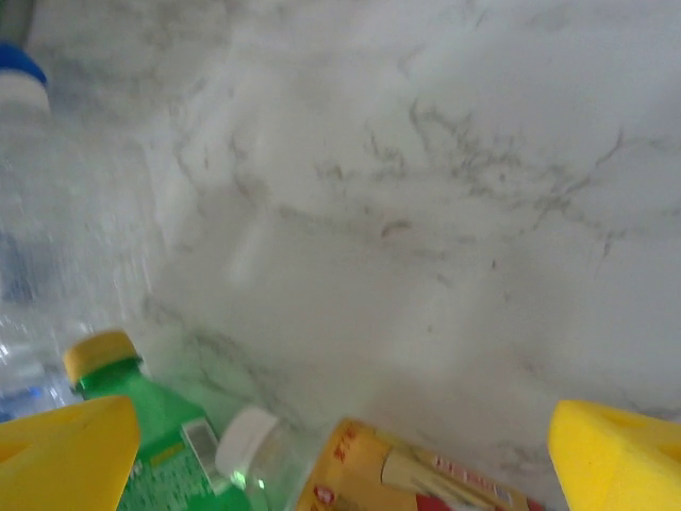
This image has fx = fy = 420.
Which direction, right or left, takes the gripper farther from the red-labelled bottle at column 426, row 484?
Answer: Left.
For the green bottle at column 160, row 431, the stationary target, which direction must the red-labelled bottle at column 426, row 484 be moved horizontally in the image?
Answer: Left.
